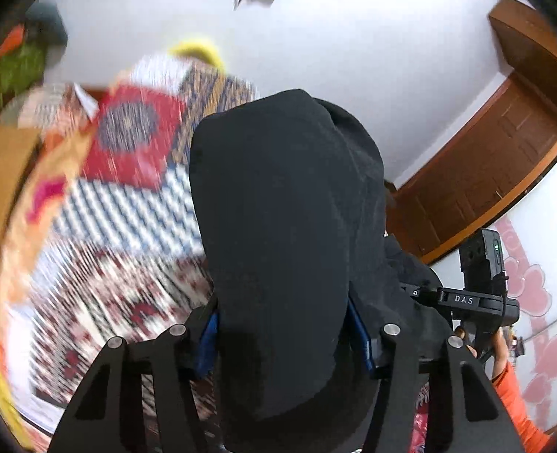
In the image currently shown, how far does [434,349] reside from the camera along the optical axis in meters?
0.058

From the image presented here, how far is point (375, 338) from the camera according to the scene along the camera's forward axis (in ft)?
0.227

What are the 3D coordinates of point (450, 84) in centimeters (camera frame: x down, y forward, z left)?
(-114.8, 113.1, -136.4)

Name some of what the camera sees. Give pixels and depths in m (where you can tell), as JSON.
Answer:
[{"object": "patterned bedspread", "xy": [111, 226], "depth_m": 0.233}, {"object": "wooden door", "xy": [486, 168]}, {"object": "black zip-up jacket", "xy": [287, 226]}]

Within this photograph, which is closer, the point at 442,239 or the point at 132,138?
the point at 132,138

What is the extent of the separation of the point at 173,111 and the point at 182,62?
0.182 meters

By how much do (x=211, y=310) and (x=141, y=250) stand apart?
0.662ft

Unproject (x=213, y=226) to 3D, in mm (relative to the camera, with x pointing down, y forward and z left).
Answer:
(0, 98, 29)

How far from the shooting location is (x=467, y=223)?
1.395m

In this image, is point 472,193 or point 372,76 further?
point 472,193

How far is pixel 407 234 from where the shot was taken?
6.095ft

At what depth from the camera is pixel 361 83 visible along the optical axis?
116.2 centimetres

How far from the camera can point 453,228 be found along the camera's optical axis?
151.0 centimetres

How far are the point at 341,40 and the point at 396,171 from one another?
4.767 feet

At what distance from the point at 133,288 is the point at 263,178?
200 mm

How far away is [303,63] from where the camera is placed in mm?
1023

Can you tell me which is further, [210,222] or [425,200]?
[425,200]

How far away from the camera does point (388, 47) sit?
3.045ft
